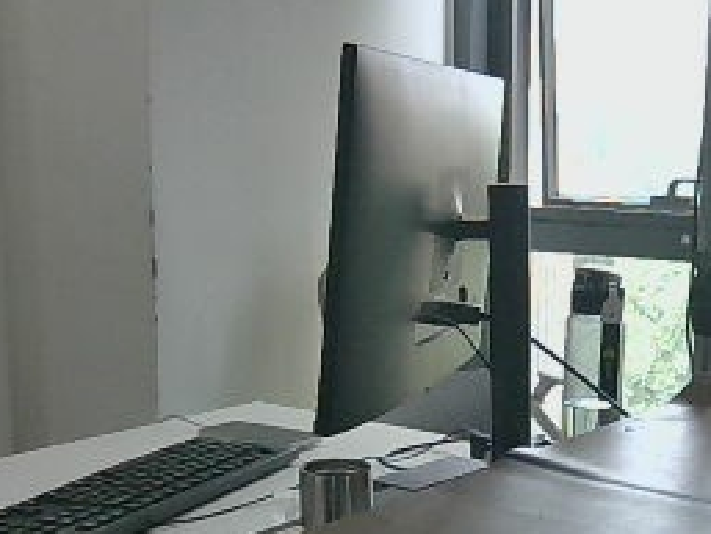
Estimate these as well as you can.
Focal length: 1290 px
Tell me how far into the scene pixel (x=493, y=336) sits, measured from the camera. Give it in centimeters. 125.3 centimeters or so.
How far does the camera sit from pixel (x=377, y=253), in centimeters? It's about 110.9 centimeters away.
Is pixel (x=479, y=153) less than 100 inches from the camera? Yes
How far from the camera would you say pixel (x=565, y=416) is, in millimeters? Roughly 1399 millimeters from the viewpoint.
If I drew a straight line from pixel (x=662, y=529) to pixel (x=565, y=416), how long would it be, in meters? It comes to 0.491 meters.
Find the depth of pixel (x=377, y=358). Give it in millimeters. I'd say 1138 millimeters.
